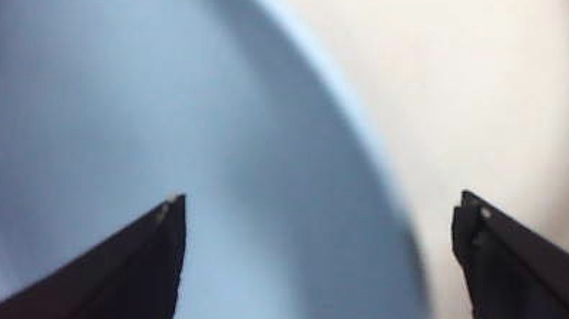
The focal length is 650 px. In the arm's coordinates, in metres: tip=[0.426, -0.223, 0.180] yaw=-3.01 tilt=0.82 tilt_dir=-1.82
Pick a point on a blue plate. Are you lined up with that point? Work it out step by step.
Blue plate: pixel (73, 67)
Where the gripper would land, going straight down: (246, 252)
Error right in the picture ≈ -0.052 m
Error up in the picture ≈ 0.053 m
Picture right, in the arm's axes = (cos(yaw), sin(yaw)) = (cos(-3.01), sin(-3.01)) = (-0.991, -0.131)
Picture up, in the arm's axes = (-sin(yaw), cos(yaw)) = (0.131, -0.991)
Move = error right × picture right + error up × picture up = -0.052 × (-0.991, -0.131) + 0.053 × (0.131, -0.991) = (0.058, -0.046) m
New position = tip + move = (0.426, -0.223) + (0.058, -0.046) = (0.484, -0.269) m
Length of the move = √(0.058² + (-0.046)²) = 0.074 m
Lined up (within 0.02 m)? 0.074 ≥ 0.02, so no
